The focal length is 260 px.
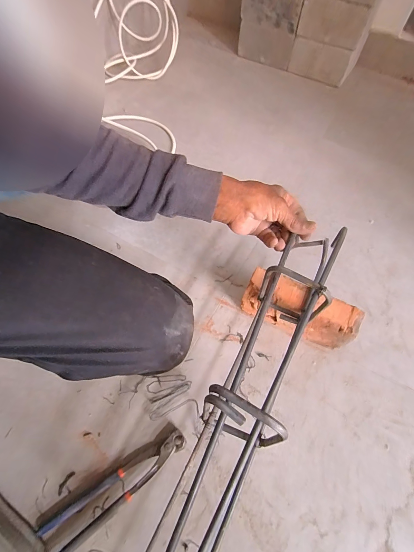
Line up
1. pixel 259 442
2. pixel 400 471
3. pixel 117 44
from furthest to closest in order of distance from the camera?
pixel 117 44 → pixel 400 471 → pixel 259 442

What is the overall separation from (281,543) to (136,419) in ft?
0.877

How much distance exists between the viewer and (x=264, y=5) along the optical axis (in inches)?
34.77

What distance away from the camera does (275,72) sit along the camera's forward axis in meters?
0.977

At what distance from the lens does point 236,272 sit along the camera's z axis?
567 mm

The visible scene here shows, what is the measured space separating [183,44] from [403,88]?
0.815 metres

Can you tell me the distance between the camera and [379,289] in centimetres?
54.5

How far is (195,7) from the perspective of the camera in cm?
115.5

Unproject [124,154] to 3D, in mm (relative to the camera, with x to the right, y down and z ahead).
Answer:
(-95, -137, 314)

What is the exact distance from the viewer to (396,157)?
73.6cm

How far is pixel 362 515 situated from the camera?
0.357 meters

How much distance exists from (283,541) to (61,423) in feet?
1.216

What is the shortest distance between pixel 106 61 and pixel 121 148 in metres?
0.904

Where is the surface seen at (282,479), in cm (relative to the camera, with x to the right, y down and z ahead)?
(11.5, 31.1, 37.9)

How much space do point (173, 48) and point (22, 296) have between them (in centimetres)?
97.6

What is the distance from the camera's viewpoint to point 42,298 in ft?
0.908

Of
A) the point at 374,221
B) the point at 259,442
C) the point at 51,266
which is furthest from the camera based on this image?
the point at 374,221

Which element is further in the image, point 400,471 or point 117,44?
point 117,44

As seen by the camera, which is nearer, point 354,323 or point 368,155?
point 354,323

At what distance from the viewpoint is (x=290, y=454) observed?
15.48 inches

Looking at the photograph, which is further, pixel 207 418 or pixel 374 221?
pixel 374 221

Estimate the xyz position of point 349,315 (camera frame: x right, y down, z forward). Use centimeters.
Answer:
(22.6, 6.5, 41.0)

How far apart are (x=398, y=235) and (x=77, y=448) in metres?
0.770
